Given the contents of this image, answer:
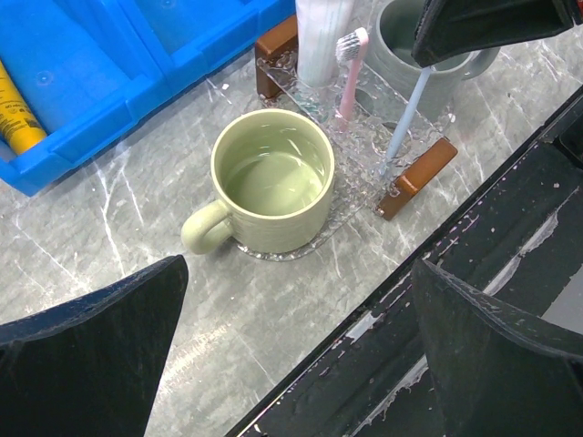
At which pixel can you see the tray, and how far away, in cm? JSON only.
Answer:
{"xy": [375, 114], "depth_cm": 33.7}

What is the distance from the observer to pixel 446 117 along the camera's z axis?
416mm

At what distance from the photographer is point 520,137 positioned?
41.3cm

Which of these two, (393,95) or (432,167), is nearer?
(432,167)

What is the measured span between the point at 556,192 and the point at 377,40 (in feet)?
0.806

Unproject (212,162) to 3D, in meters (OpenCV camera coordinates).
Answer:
(-0.057, -0.041, 0.290)

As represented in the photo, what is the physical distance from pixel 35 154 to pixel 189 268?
153mm

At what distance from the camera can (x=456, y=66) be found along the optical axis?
0.327m

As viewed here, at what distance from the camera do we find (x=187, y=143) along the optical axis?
394mm

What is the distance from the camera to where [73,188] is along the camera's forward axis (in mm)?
375

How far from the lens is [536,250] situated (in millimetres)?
370

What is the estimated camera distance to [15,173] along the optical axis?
0.318m

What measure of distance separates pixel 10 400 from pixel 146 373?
5.3 centimetres

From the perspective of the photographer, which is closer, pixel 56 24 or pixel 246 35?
pixel 246 35

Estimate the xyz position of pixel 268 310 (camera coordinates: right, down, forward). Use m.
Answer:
(-0.020, 0.082, 0.348)

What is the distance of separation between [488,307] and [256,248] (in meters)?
0.267

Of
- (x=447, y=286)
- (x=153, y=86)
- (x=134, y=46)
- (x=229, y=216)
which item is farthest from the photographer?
(x=153, y=86)

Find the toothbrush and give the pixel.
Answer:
(404, 118)

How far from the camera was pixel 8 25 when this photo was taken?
42.3 centimetres
